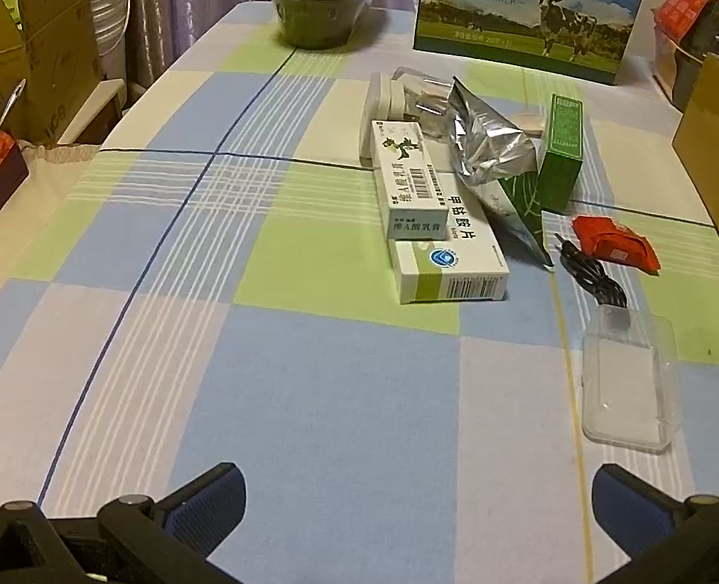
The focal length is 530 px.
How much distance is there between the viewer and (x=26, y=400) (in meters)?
0.278

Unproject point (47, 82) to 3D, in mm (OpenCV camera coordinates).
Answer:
(-731, -497, 1009)

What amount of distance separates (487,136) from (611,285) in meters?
0.156

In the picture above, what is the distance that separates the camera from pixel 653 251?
1.307 ft

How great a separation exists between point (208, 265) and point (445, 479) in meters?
0.216

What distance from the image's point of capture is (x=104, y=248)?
1.224 feet

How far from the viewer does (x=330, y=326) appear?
0.328m

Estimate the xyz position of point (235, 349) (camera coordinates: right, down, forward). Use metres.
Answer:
(-0.075, 0.033, 0.314)

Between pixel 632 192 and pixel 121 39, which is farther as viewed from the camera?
pixel 121 39

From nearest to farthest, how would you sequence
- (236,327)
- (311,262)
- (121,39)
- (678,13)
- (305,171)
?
(236,327), (311,262), (305,171), (678,13), (121,39)

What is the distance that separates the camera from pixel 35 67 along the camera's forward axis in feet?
3.062

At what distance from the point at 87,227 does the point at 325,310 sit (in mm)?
218

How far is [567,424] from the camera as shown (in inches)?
11.10

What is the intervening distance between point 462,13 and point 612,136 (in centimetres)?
24.1

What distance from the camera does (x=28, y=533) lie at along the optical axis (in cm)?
7.4

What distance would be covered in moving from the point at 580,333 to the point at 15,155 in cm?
105.1

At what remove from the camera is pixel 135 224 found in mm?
392

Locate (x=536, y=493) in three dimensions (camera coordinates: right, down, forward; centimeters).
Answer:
(9.2, 10.5, 25.3)

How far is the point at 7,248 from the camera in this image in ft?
2.541

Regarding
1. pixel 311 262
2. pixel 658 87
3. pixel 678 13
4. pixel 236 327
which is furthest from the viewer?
pixel 658 87

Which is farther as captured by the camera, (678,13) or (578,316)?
(678,13)

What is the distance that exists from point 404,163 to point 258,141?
0.562 feet
